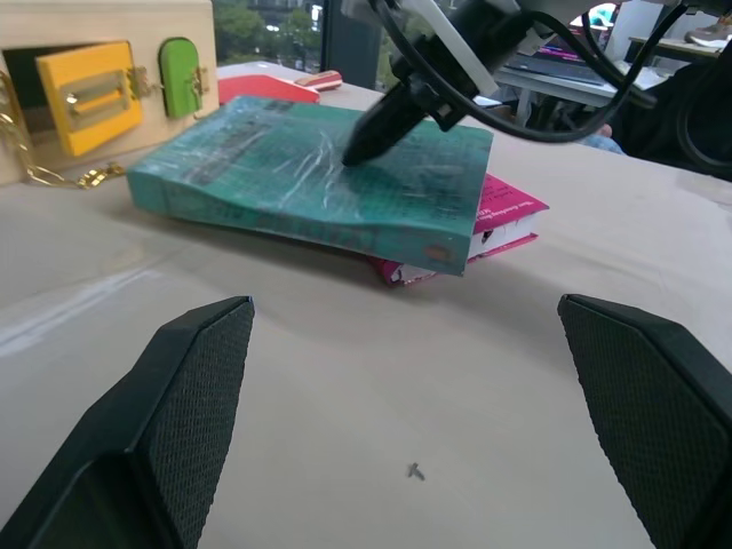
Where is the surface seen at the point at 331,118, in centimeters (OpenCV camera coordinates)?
(-3.2, -14.0, 39.4)

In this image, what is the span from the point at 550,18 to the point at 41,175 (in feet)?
1.26

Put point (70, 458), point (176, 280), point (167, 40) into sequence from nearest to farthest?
point (70, 458) → point (176, 280) → point (167, 40)

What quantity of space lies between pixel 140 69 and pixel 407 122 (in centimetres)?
26.4

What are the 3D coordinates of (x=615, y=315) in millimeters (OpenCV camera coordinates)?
(46, 7, 84)

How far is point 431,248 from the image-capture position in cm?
26.8

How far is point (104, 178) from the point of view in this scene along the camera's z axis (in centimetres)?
37.3

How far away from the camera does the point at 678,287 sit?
1.094ft

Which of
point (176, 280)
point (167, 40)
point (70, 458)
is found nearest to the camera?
point (70, 458)

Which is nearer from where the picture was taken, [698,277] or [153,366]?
[153,366]

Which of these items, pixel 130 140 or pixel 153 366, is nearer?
pixel 153 366

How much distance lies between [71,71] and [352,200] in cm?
23.3

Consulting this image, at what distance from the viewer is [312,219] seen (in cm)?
28.0

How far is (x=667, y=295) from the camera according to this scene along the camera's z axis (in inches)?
12.71

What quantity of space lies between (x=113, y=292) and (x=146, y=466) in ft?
0.76

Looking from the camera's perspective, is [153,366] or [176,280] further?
[176,280]

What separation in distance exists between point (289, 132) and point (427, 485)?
0.29m

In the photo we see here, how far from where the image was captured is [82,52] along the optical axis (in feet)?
1.10

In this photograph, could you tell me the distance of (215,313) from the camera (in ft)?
0.28

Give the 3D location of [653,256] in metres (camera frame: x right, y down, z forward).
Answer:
(0.235, -0.018, 0.370)

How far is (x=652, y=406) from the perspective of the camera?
0.07 meters

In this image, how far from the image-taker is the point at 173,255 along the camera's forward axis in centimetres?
29.1

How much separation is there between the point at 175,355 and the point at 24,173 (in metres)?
0.38
